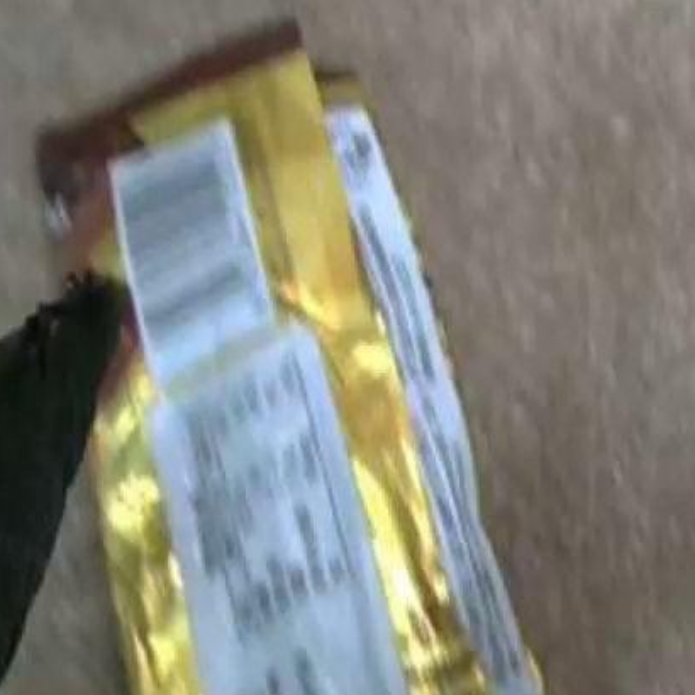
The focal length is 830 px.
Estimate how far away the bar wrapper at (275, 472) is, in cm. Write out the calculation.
Actual size ≈ 7.0 cm
Edge pixels: (100, 517), (463, 425)
Size in the image = √((463 − 100)² + (517 − 425)²) = 374 px
Depth = focal length × actual size / size in the image = 830 × 7.0 / 374 = 15.5 cm
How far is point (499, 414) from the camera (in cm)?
17.1
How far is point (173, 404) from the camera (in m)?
0.156
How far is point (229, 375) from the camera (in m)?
0.159
